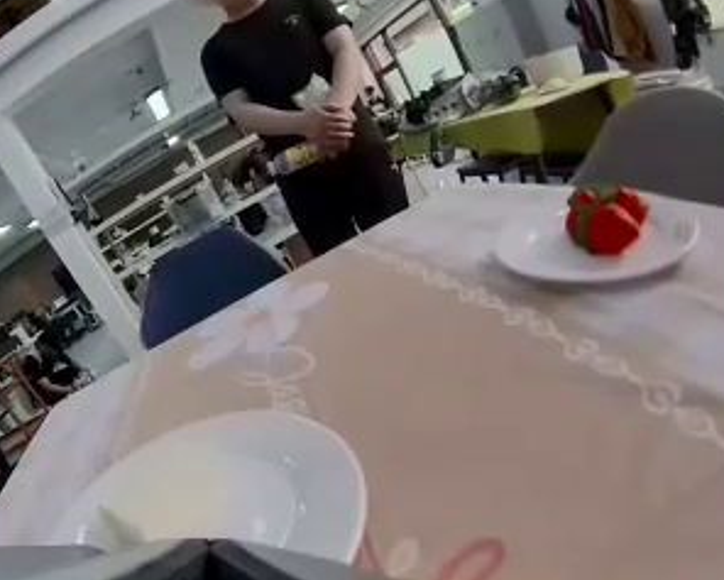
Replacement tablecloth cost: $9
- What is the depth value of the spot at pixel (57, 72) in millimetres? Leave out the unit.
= 1880
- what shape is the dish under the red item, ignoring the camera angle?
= round
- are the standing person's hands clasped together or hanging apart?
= They are clasped together in front of the body.
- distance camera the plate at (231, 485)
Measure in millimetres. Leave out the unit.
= 174
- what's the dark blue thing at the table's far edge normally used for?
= sitting on
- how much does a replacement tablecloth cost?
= $9
